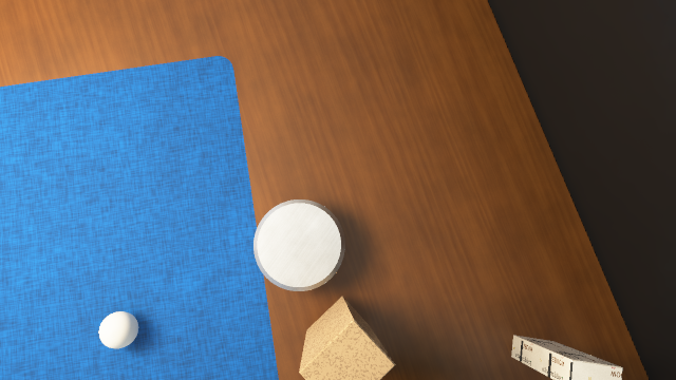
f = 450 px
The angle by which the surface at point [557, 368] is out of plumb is 0 deg.
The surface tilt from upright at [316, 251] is 90 deg.
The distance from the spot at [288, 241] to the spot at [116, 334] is 6.8in.
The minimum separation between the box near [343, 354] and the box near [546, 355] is 5.6in.
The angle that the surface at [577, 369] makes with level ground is 1 deg.
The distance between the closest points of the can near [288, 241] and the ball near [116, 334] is 4.9in.
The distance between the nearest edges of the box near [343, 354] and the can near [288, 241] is 0.9in.
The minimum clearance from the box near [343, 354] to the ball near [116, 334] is 6.1in.
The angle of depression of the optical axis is 82 deg.
